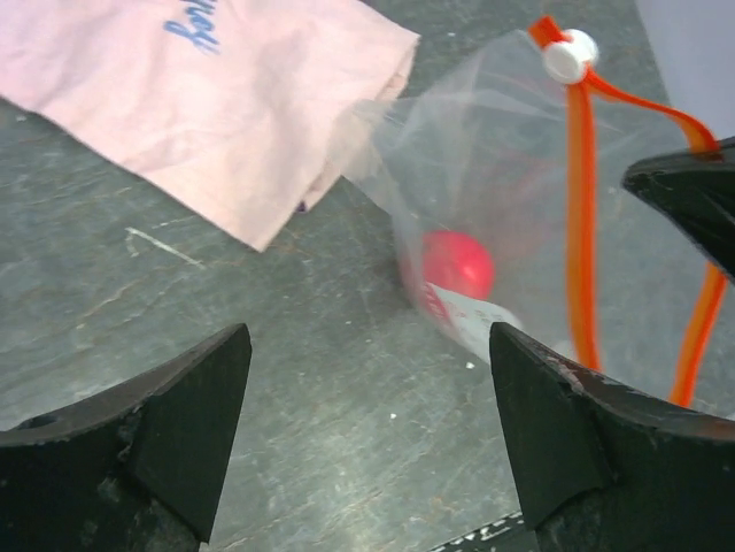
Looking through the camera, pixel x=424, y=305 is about 0.445 metres away.
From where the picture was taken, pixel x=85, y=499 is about 0.064 metres away.
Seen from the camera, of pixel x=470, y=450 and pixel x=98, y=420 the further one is pixel x=470, y=450.
